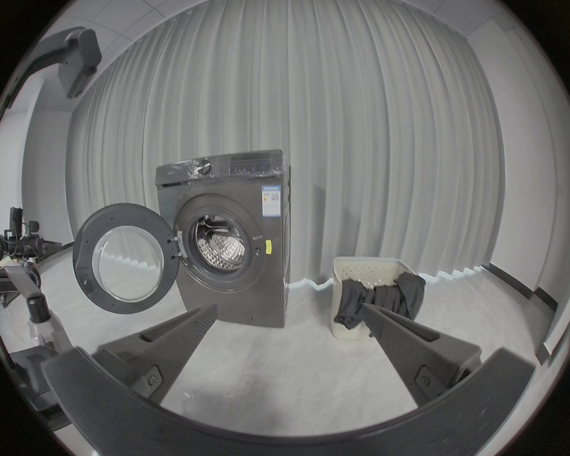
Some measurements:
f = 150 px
Tell me which of the surface at (407,144) and the surface at (348,337) sits nearer to the lens.
The surface at (348,337), by the look of it.
Now determine: the surface at (273,287) or the surface at (205,148), which is farther from the camera?
I'd go with the surface at (205,148).
Is the surface at (201,256) further away from the camera than the surface at (294,231)?
no
Give me the depth of the surface at (264,295).
It's roughly 26.1 inches from the lens.
